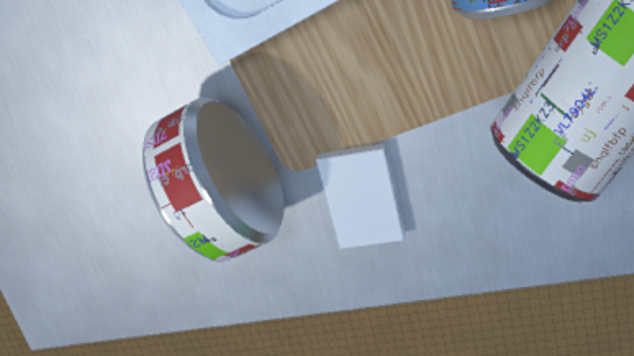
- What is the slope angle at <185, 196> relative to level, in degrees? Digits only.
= 12
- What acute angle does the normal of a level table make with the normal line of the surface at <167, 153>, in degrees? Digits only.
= 44
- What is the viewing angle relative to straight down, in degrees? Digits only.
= 26
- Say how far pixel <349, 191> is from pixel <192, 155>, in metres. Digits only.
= 0.103
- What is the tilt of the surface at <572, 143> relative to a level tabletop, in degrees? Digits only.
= 5
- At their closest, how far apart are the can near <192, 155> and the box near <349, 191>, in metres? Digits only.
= 0.024
